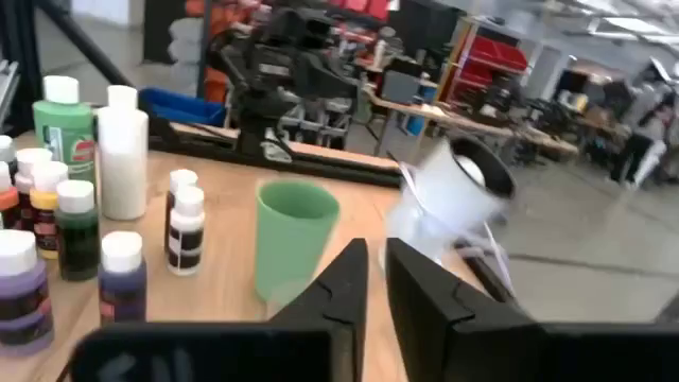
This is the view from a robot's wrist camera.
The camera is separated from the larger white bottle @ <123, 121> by 38.3 centimetres.
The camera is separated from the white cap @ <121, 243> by 26.4 centimetres.
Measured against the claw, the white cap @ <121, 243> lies left.
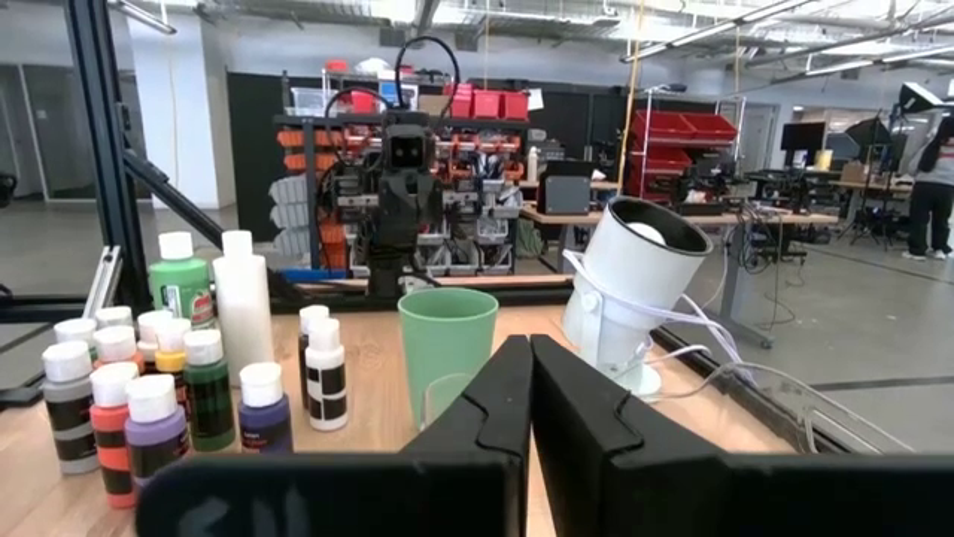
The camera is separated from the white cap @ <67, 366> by 35.7 centimetres.
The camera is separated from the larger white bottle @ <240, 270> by 48.2 centimetres.
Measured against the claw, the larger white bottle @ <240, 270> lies left.
